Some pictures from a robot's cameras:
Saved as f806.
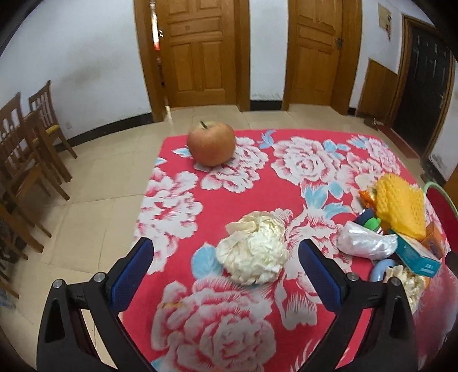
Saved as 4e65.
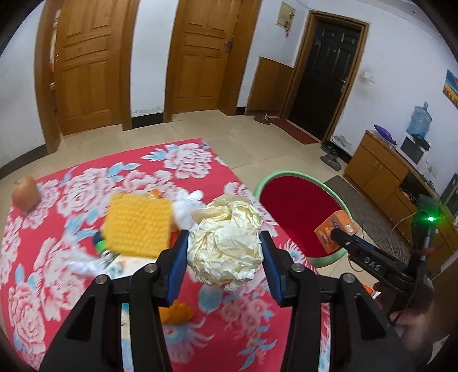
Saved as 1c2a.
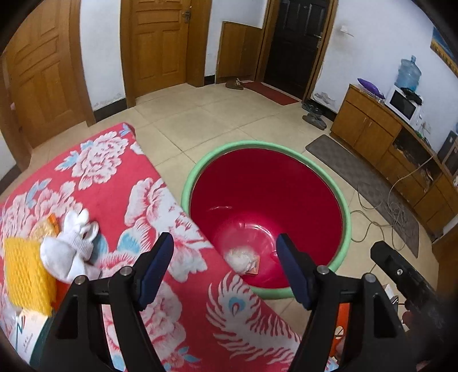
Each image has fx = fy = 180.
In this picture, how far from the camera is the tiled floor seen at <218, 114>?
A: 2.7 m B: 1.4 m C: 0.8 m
B
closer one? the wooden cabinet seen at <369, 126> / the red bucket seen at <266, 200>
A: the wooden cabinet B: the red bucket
B
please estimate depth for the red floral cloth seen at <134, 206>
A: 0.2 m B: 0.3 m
A
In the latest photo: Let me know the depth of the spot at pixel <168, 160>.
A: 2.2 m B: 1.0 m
B
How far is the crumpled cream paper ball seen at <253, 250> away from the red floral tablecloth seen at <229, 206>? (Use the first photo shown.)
0.1 m
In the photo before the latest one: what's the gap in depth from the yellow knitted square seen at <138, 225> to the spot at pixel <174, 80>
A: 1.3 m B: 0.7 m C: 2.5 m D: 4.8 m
A
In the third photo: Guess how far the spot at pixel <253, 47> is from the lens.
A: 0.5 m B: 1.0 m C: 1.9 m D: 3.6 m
C
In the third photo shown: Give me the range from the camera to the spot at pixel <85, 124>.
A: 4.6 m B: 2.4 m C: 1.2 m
C
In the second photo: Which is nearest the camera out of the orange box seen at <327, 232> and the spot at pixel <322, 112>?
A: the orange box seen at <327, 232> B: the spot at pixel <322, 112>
A
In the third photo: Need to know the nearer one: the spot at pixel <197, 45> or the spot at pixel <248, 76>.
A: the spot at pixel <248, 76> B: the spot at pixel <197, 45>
B
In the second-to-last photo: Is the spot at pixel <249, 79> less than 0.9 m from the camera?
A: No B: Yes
A
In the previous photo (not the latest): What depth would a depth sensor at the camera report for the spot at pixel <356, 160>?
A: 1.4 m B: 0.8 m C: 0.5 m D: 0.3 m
A
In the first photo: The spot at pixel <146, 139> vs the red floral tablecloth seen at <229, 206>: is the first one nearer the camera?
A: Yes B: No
B
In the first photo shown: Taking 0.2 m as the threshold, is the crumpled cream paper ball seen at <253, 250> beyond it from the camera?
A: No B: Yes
A
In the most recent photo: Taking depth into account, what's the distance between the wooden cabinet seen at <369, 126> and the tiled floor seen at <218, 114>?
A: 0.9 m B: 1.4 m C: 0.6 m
B
